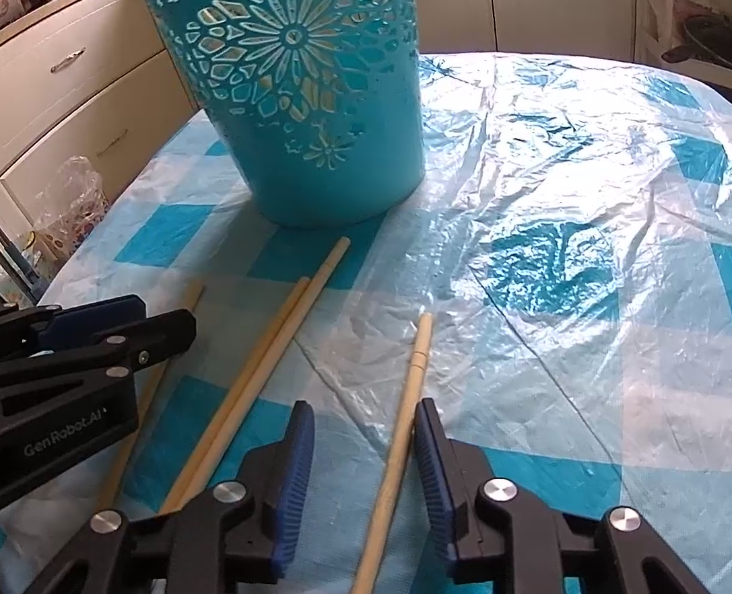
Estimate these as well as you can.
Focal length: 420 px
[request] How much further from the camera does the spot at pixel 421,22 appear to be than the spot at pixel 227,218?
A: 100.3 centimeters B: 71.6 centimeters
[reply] B
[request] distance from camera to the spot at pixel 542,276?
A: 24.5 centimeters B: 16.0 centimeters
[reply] B
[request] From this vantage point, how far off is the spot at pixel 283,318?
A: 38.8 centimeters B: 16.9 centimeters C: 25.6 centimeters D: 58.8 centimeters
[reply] B
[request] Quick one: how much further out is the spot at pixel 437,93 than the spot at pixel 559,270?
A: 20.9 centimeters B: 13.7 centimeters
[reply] B
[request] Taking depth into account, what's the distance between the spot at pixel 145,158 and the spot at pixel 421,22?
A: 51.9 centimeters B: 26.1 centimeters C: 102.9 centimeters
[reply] C
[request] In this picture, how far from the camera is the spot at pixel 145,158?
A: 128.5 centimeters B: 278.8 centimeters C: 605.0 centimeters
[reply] A
